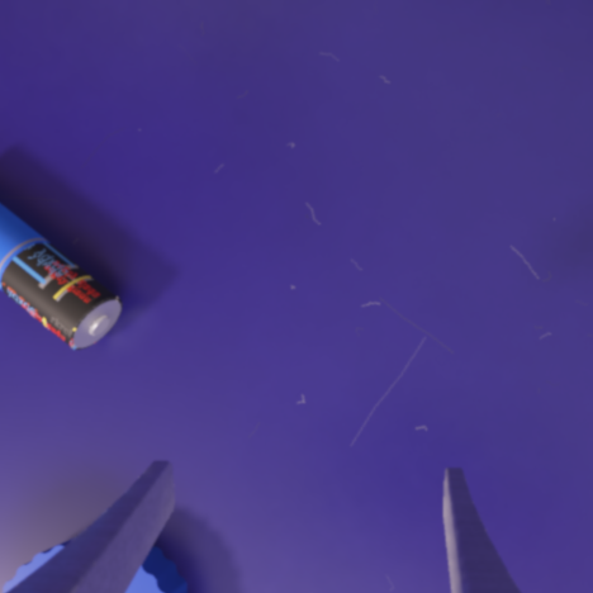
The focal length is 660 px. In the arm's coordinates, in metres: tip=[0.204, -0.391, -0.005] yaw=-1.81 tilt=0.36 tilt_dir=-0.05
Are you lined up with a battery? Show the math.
Battery: at (42, 278)
Spot straight below the gripper: (358, 443)
Gap right in the picture ≈ -0.085 m
Gap up in the picture ≈ 0.043 m
Picture right, in the arm's axes = (cos(yaw), sin(yaw)) = (cos(-1.81), sin(-1.81)) = (-0.237, -0.972)
Picture up, in the arm's axes = (-sin(yaw), cos(yaw)) = (0.972, -0.237)
Move = gap right × picture right + gap up × picture up = -0.085 × (-0.237, -0.972) + 0.043 × (0.972, -0.237) = (0.062, 0.072) m
New position = tip + move = (0.204, -0.391) + (0.062, 0.072) = (0.266, -0.319) m
Length of the move = √(0.062² + 0.072²) = 0.095 m
Lined up (within 0.02 m)? 0.095 ≥ 0.02, so no
